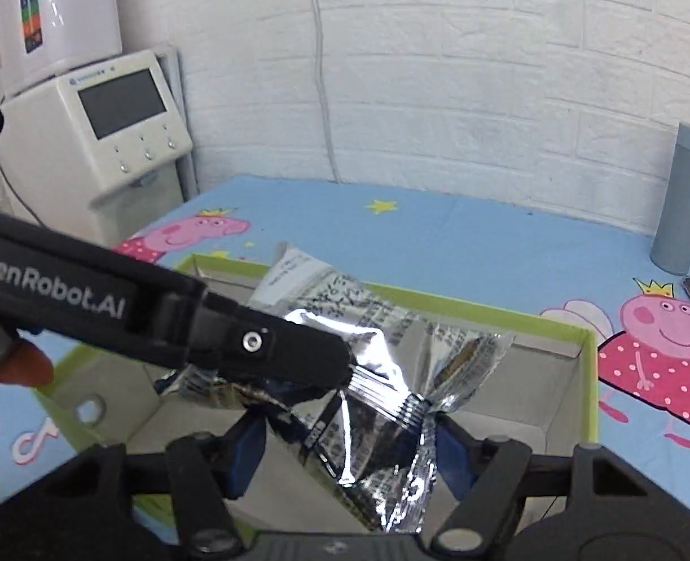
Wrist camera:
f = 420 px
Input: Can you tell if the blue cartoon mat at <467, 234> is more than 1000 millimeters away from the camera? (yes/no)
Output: no
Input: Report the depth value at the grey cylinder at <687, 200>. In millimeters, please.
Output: 373 millimeters
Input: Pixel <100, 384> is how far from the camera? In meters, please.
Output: 0.236 meters
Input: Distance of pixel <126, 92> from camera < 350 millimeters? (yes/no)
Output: no
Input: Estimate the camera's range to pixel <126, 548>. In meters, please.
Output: 0.046 meters
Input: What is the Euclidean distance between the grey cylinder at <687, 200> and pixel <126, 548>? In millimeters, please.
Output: 567 millimeters
